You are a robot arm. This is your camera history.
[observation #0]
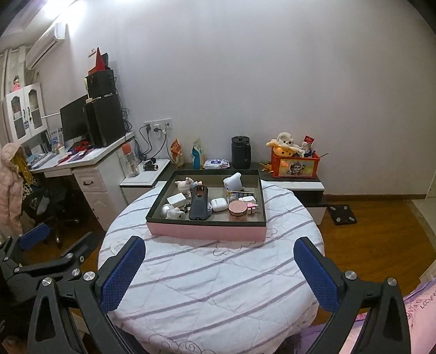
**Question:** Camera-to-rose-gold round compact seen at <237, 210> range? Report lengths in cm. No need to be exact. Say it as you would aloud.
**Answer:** thirty-nine centimetres

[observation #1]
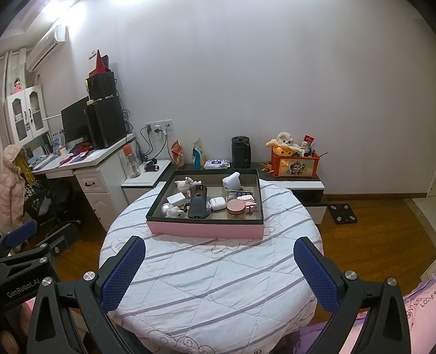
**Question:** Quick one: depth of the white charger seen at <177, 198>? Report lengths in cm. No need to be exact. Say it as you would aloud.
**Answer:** fifty-one centimetres

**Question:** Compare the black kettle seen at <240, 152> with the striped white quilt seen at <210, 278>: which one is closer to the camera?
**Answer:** the striped white quilt

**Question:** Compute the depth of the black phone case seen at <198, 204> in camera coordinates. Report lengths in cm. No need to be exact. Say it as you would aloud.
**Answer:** forty-five centimetres

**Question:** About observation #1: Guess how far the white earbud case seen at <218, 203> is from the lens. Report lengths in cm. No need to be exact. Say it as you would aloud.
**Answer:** forty-eight centimetres

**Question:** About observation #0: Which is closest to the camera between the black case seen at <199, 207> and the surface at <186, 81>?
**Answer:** the black case seen at <199, 207>

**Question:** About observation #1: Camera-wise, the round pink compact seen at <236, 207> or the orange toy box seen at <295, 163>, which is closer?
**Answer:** the round pink compact

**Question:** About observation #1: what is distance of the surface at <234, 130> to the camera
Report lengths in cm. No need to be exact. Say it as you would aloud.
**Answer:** one hundred thirty-one centimetres

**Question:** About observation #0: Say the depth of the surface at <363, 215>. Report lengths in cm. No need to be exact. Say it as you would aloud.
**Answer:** one hundred twenty-five centimetres

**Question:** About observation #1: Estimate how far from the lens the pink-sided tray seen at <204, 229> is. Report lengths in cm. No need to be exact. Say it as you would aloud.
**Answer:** thirty-nine centimetres

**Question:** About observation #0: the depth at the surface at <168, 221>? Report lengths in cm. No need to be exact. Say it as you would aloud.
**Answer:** thirty-eight centimetres

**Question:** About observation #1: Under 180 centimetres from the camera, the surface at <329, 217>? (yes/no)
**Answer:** yes

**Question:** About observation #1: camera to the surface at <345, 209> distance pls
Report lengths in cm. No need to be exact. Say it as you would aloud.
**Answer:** one hundred thirty-four centimetres

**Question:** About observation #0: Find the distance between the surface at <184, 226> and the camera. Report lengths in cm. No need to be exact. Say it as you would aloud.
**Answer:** thirty-eight centimetres

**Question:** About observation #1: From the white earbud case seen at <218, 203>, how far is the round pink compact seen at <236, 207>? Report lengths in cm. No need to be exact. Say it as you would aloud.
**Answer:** eight centimetres

